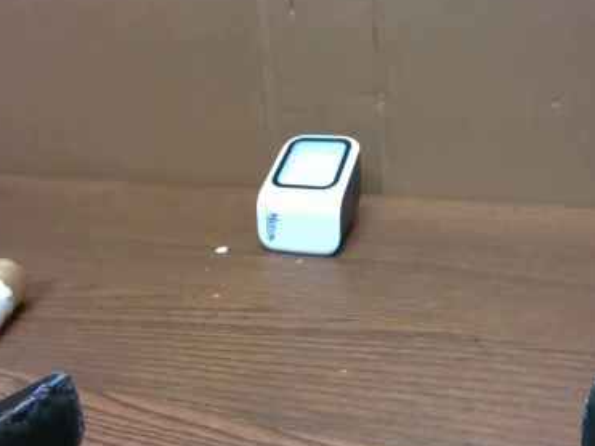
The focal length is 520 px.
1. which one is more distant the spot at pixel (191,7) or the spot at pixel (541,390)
the spot at pixel (191,7)
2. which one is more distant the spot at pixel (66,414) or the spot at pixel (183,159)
the spot at pixel (183,159)
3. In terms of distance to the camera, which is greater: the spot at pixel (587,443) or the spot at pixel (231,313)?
the spot at pixel (231,313)
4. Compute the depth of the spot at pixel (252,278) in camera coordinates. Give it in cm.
51.0 cm
